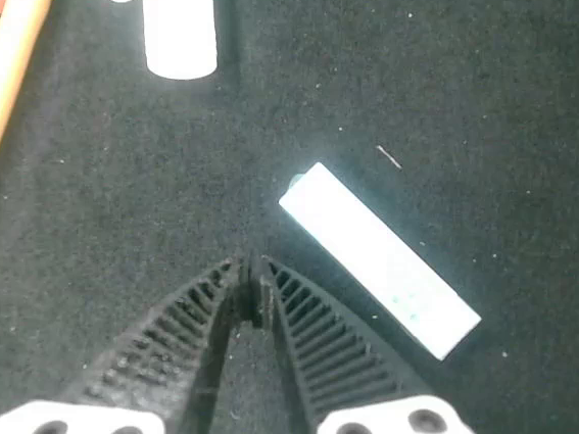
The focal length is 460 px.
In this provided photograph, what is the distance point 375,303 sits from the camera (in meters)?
0.14

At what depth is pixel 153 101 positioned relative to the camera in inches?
5.69

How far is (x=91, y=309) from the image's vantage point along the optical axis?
0.14 metres

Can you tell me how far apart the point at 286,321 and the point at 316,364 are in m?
0.01

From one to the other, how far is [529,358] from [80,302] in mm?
132

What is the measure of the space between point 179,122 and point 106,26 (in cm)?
4.0

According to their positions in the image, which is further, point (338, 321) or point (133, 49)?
point (133, 49)

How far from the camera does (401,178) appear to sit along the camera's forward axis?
13.9cm

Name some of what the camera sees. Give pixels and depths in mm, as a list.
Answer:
- glue stick (179, 21): 132 mm
- small white block (376, 259): 124 mm

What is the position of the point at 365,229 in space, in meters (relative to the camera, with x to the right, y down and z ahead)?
(0.020, 0.003, 0.125)

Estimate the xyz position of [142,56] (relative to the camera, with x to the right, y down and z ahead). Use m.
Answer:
(-0.047, -0.051, 0.146)

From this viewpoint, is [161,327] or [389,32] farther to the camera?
[389,32]

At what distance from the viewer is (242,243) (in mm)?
140

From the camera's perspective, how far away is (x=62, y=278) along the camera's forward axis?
14.2 cm

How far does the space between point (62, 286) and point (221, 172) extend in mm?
60

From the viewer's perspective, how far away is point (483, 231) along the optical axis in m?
0.14

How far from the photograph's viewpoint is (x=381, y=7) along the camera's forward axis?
5.62 inches
